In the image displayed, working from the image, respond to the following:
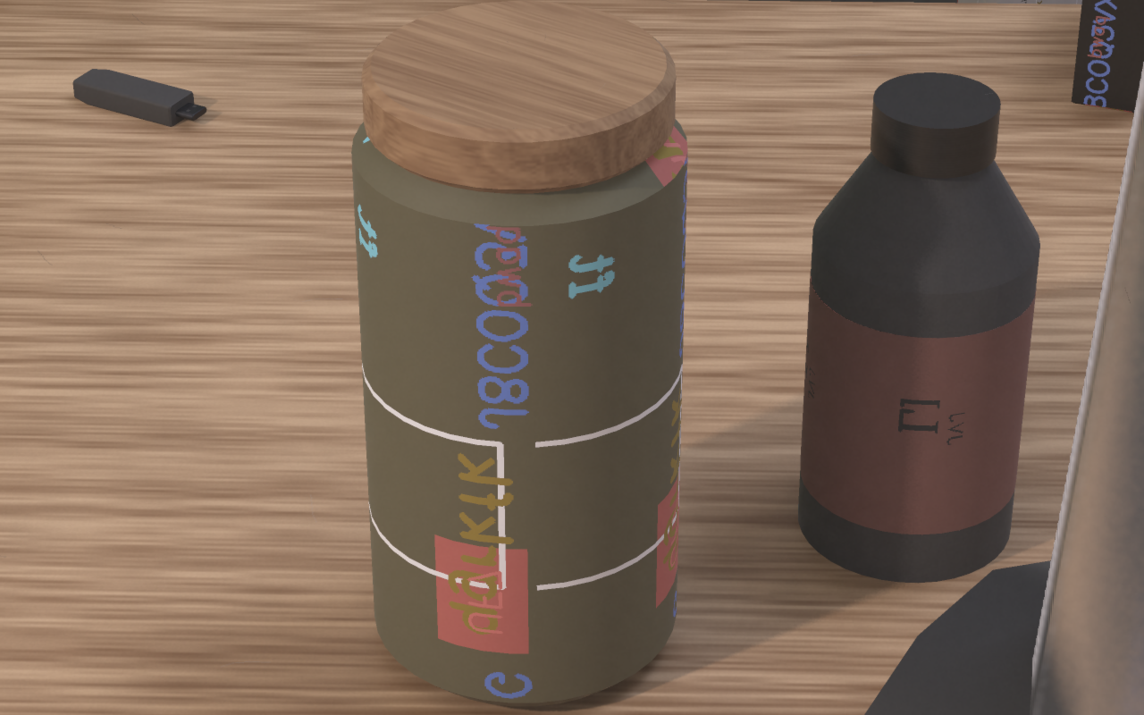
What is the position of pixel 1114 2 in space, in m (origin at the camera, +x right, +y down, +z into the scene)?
(0.178, -0.117, 0.881)

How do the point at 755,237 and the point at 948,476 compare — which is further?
the point at 755,237

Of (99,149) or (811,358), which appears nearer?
(811,358)

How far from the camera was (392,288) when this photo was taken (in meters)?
0.58

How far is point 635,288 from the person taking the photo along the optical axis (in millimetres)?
578

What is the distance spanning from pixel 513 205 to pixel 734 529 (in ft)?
0.54

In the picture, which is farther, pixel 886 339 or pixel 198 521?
pixel 198 521

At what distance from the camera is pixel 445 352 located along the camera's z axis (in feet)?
1.90

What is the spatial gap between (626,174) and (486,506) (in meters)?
0.08

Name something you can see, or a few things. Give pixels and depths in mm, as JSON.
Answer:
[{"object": "jar", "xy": [522, 347], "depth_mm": 574}, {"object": "bottle", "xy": [918, 342], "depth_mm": 638}]

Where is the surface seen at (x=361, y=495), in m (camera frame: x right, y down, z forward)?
(-0.056, 0.036, 0.708)

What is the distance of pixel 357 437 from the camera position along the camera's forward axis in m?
0.73

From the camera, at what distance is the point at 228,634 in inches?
25.89

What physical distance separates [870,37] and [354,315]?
0.841ft

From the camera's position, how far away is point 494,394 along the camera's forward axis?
58.1 centimetres

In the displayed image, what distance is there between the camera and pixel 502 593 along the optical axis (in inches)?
23.97

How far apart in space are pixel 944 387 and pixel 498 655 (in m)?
0.13

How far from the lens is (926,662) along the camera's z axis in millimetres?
365
